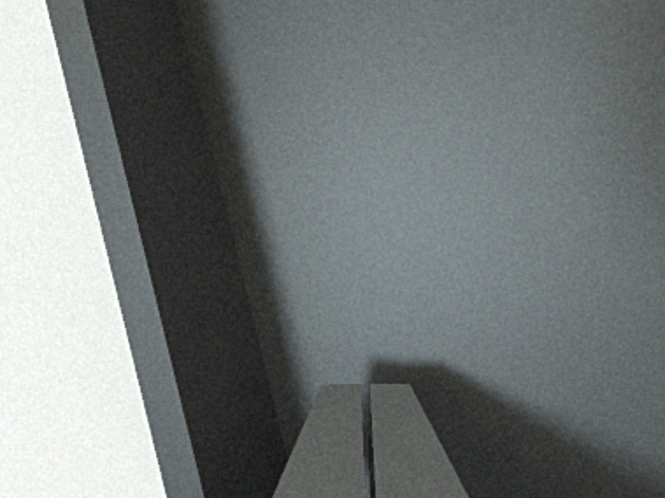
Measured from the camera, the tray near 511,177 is 11.6 centimetres away.
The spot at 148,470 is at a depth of 13.7 centimetres.
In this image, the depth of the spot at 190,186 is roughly 11.7 centimetres.
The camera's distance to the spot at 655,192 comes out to 11.2 centimetres.
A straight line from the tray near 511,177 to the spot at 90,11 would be 5.1 centimetres long.
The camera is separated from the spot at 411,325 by 12.1 centimetres.
